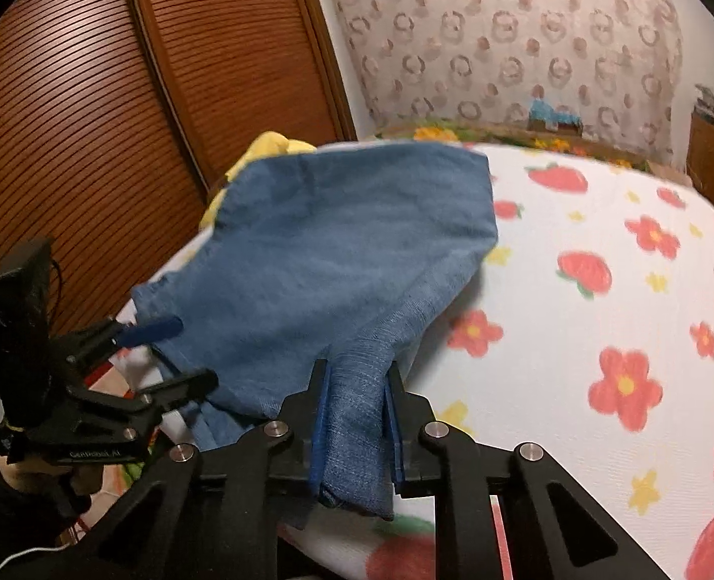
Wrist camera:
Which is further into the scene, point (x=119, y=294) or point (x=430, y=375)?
point (x=119, y=294)
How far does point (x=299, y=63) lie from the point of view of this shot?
931 mm
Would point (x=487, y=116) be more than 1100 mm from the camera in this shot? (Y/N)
Y
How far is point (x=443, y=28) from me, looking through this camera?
1342 mm
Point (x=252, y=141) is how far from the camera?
864 mm
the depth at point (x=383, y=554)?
102 mm
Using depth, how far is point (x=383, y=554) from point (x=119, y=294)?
786 mm
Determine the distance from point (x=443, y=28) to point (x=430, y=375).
2016 mm
